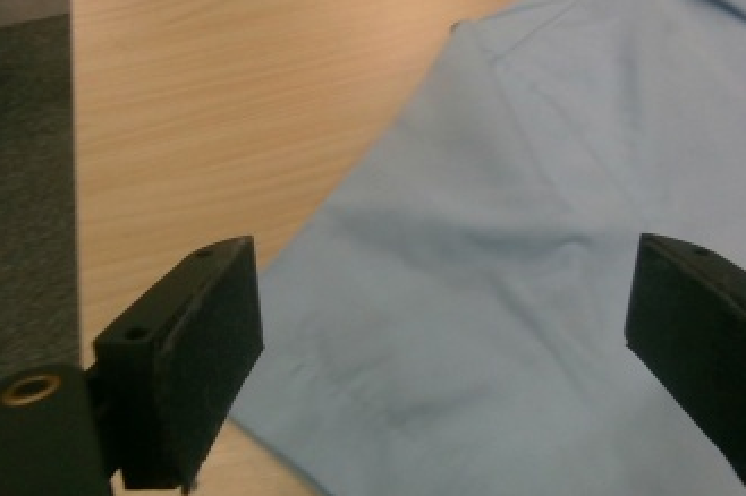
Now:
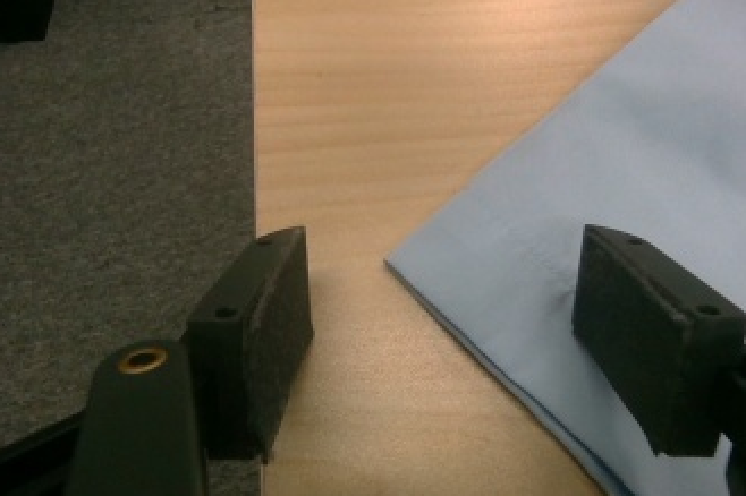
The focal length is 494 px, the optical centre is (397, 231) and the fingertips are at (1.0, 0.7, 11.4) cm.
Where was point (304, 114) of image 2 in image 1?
[117, 269]
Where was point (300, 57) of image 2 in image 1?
[113, 224]
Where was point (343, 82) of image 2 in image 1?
[145, 239]
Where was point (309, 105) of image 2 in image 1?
[120, 261]
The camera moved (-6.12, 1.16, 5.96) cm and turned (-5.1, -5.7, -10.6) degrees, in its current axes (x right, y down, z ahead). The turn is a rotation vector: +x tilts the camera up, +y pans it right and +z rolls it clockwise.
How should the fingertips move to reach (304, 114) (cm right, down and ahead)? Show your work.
Same point in image 1: (117, 269)
Lens distortion: small
With the camera's turn undone = (117, 269) rotated by (5.1, 5.7, 10.6) degrees = (180, 179)
Shift in x = 180 - 304 = -124 px
Pixels from centre = 180 - 397 = -217 px
Depth = (focal length · move right - pixels from centre · move ahead) / shift = (494 · (-6.12) - (-217) · 5.96) / (-124) = (-3023.28 - (-1293.32)) / (-124) = -1729.96 / (-124) = 14.0 cm
Right of the camera = (x - centre x) · depth / focal length = (304 - 397) · 14.0 / 494 = -2.6 cm
Down from the camera = (y - centre y) · depth / focal length = (114 - 231) · 14.0 / 494 = -3.3 cm
From the fingertips = (right, down, depth) - fingertips = (-2.6, -3.3, 14.0) - (1.0, 0.7, 11.4) = (-3.6, -4.0, 2.6) cm
Between the fingers? no
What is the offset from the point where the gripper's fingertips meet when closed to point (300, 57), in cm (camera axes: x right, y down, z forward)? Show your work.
Same point in image 1: (113, 224)
Lens distortion: small
With the camera's turn undone = (113, 224) rotated by (5.1, 5.7, 10.6) degrees = (182, 136)
Shift in x = 182 - 300 = -118 px
Pixels from centre = 182 - 397 = -215 px
Depth = (focal length · move right - pixels from centre · move ahead) / shift = (494 · (-6.12) - (-215) · 5.96) / (-118) = (-3023.28 - (-1281.4)) / (-118) = -1741.88 / (-118) = 14.8 cm
Right of the camera = (x - centre x) · depth / focal length = (300 - 397) · 14.8 / 494 = -2.9 cm
Down from the camera = (y - centre y) · depth / focal length = (57 - 231) · 14.8 / 494 = -5.2 cm
From the fingertips = (right, down, depth) - fingertips = (-2.9, -5.2, 14.8) - (1.0, 0.7, 11.4) = (-3.9, -5.9, 3.4) cm
Between the fingers? no
